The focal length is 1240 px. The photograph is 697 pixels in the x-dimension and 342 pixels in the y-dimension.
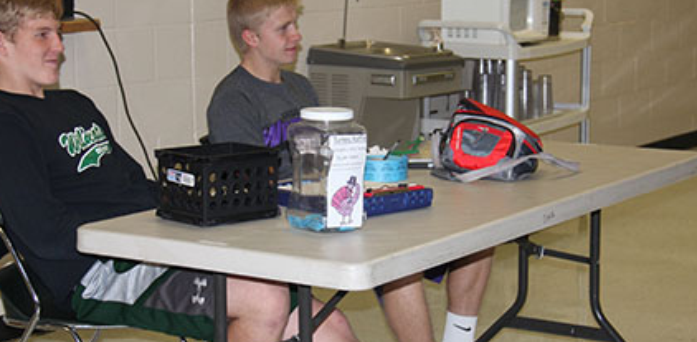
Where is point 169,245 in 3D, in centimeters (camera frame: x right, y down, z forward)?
(-30, 13, 212)

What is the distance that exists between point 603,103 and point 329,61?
2523 mm

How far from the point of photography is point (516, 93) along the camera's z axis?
4.91 meters

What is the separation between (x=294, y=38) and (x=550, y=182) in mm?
909

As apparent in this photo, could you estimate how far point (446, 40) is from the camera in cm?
496

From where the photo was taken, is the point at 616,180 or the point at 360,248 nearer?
the point at 360,248

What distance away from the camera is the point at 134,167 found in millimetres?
2988

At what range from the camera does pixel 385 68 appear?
4379 mm

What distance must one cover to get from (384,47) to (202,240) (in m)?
2.60

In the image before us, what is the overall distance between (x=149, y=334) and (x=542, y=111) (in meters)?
1.99

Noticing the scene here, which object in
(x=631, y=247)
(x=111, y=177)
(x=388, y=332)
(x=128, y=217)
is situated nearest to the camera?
(x=128, y=217)

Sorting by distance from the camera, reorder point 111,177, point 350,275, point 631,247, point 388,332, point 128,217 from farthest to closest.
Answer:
point 631,247
point 388,332
point 111,177
point 128,217
point 350,275

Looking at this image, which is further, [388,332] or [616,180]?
[388,332]

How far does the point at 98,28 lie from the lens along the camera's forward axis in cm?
386

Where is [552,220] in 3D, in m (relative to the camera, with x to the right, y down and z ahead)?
(0.40, 0.10, 2.44)

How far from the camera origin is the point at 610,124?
672 cm

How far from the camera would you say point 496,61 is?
490cm

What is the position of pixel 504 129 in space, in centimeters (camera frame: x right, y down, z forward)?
(34, -9, 272)

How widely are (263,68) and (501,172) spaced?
84 centimetres

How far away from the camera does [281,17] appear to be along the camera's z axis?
3.26 meters

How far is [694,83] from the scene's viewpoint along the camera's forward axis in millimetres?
7593

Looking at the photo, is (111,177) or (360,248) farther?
(111,177)

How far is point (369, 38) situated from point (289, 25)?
1.73 meters
